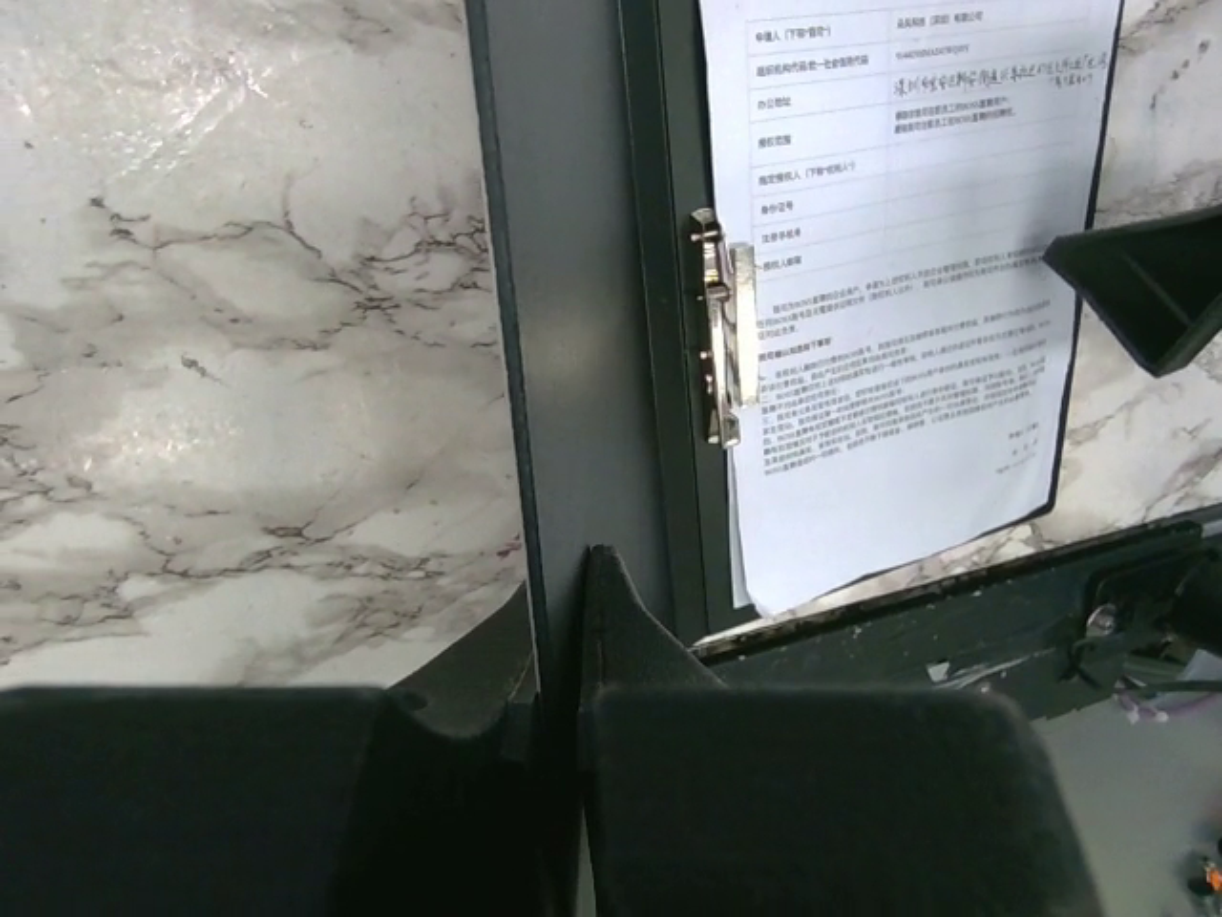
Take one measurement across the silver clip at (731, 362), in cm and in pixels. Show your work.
Actual size ≈ 9.2 cm
Opposite edges: (721, 226), (738, 442)
Size in pixels = √((738 − 721)² + (442 − 226)²) = 217 px
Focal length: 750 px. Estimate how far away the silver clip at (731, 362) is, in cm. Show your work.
Distance from the camera = focal length × actual size / size in pixels = 750 × 9.2 / 217 = 31.8 cm
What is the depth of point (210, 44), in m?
0.222
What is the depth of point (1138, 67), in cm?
35.5
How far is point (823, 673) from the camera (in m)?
0.416
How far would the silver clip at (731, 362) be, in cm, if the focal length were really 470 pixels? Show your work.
Distance from the camera = focal length × actual size / size in pixels = 470 × 9.2 / 217 = 19.9 cm
